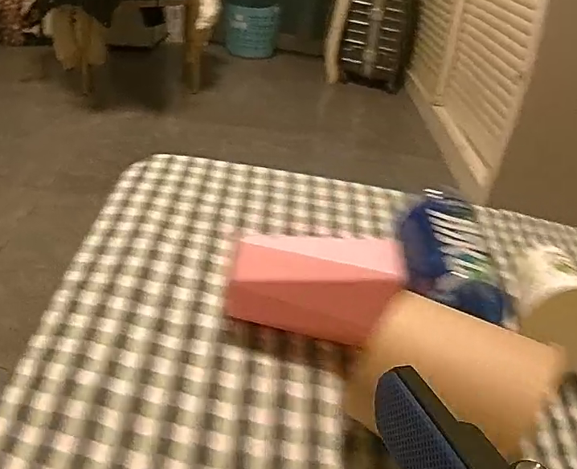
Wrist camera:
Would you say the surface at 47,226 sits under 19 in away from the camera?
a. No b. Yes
a
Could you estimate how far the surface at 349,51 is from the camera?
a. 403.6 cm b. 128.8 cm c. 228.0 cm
c
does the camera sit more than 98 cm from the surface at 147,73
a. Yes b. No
a
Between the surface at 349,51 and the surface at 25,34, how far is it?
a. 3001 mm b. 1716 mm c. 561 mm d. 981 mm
b
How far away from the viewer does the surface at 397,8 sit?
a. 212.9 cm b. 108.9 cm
a
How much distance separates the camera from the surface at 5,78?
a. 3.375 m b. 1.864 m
b
